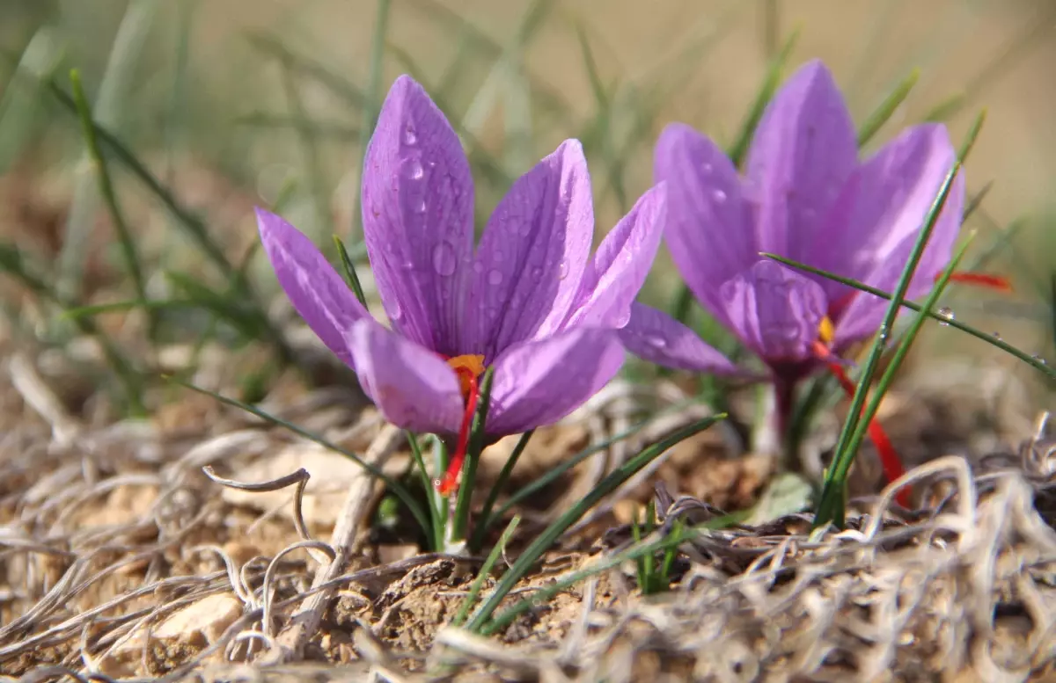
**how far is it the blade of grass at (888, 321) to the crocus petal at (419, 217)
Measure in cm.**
About 6.1 cm.

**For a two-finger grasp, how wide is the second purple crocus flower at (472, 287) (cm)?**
About 4.8 cm.

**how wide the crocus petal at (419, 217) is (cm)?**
About 1.4 cm.

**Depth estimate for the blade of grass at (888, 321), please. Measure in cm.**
About 17.6 cm.

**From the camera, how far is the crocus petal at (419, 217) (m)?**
About 0.179 m.

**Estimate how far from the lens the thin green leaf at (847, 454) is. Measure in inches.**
About 6.9 in.

